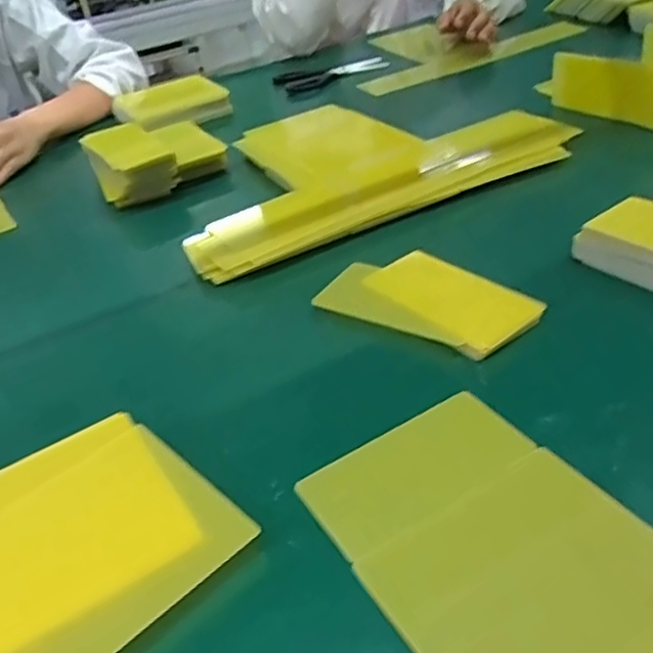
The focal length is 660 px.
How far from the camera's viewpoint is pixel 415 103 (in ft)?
3.741

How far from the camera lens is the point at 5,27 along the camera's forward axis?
102.9 cm

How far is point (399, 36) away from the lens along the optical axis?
131.7 centimetres

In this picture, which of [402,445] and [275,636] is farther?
[402,445]

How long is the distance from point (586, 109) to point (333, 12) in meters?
0.538

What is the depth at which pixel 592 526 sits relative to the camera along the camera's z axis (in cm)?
37.3

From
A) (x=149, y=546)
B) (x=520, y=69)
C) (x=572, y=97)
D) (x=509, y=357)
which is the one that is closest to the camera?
(x=149, y=546)

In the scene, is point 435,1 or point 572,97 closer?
point 572,97

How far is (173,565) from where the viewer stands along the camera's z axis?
0.362 metres

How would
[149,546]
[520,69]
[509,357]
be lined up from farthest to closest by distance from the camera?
1. [520,69]
2. [509,357]
3. [149,546]

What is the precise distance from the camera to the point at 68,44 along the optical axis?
1.050 meters

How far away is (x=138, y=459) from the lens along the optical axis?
1.384ft

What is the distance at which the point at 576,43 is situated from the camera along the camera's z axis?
109.9 centimetres

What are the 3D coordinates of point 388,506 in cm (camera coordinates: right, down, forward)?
(4.1, 11.8, 43.6)

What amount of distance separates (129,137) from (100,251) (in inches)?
5.89

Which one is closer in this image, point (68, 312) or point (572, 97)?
point (68, 312)

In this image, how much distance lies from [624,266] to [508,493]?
0.236 metres

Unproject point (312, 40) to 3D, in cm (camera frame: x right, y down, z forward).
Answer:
(-2.4, -50.5, 116.6)

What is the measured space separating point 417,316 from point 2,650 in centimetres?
34.5

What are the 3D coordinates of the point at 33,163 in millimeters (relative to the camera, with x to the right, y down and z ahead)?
(-402, -224, 907)

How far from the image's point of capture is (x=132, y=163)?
747 millimetres

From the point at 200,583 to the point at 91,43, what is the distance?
3.166ft

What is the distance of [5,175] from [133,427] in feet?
1.878
